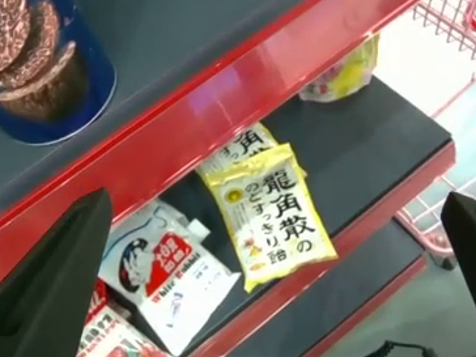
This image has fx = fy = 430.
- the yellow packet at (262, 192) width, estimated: 12.4 cm
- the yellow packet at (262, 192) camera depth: 62.6 cm
